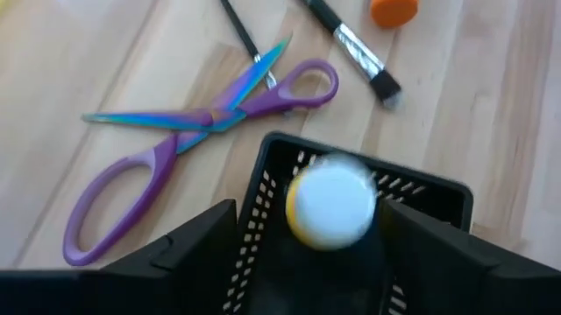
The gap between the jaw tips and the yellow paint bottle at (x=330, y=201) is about 1.9 cm.
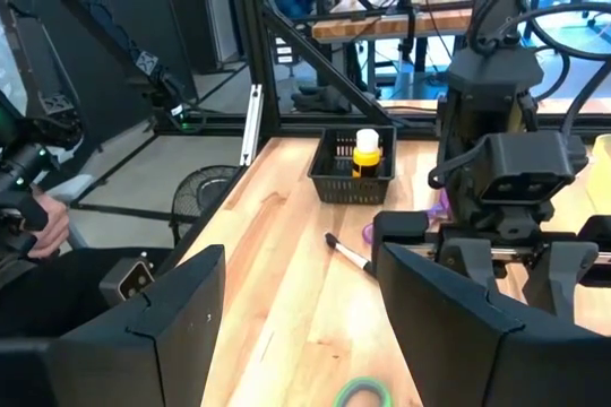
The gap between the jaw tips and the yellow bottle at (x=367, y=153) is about 37.6 cm.
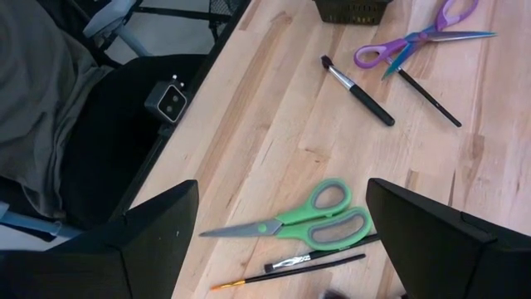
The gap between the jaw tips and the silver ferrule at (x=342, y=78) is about 29.4 cm.
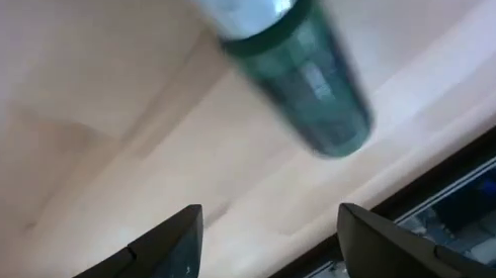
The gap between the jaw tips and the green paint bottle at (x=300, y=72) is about 4.8 cm.
